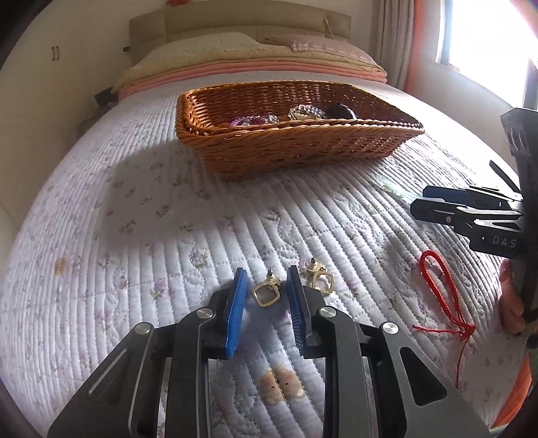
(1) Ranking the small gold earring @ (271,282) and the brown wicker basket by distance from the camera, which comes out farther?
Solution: brown wicker basket
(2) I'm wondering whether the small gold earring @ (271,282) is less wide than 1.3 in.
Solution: Yes
